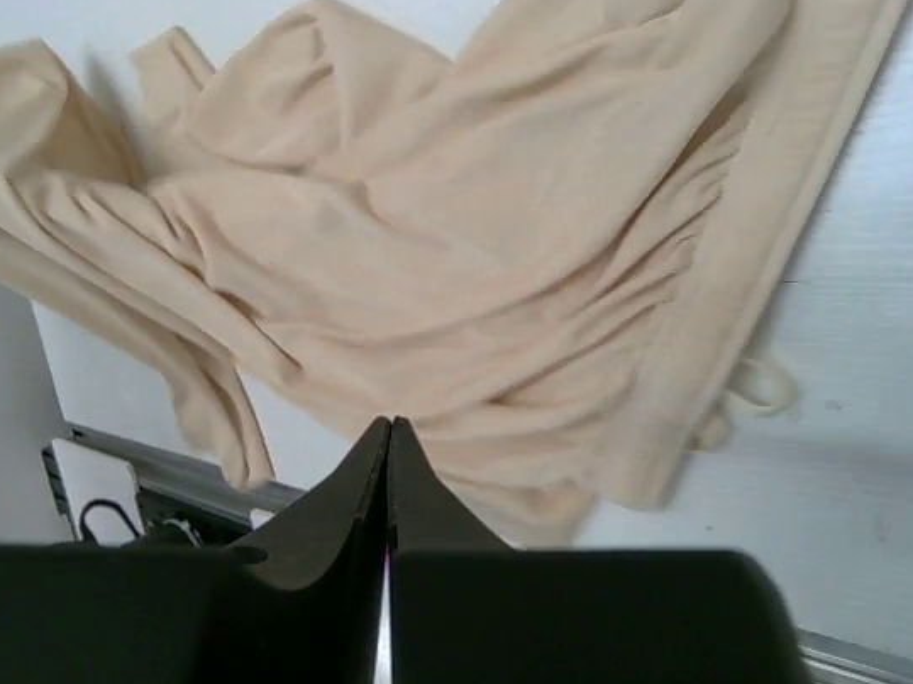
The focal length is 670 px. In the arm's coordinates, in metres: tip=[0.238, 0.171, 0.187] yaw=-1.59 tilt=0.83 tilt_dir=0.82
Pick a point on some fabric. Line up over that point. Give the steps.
Fabric: at (517, 244)
Spot straight below the gripper: (673, 276)
Gap right in the image ≈ -0.076 m
Gap up in the image ≈ 0.004 m
Image right, in the arm's axes = (cos(yaw), sin(yaw)) = (cos(-1.59), sin(-1.59)) = (-0.019, -1.000)
Image up, in the arm's axes = (-sin(yaw), cos(yaw)) = (1.000, -0.019)
Move = gap right · image right + gap up · image up = -0.076 · (-0.019, -1.000) + 0.004 · (1.000, -0.019) = (0.005, 0.076) m
Target = tip + move = (0.238, 0.171) + (0.005, 0.076) = (0.243, 0.247) m
Distance to move = √(0.005² + 0.076²) = 0.076 m
Lined up before moving (within 0.02 m)? 0.076 ≥ 0.02, so no
